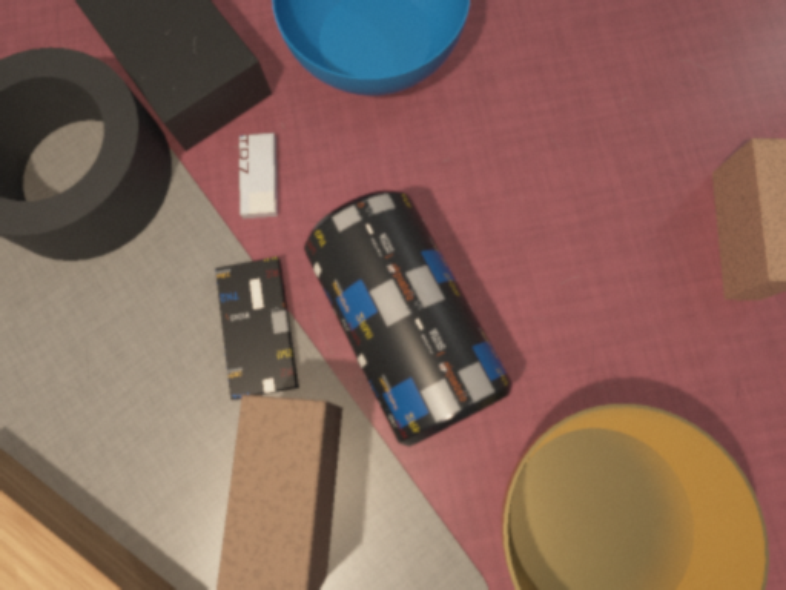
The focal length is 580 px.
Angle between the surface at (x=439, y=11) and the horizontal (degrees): 47
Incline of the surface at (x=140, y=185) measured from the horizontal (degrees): 90
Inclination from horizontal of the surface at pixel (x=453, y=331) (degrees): 27
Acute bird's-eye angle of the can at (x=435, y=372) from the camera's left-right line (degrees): 63
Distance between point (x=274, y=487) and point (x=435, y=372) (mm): 88
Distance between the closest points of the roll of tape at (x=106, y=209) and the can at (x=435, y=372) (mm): 104
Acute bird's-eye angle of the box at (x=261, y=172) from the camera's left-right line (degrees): 86
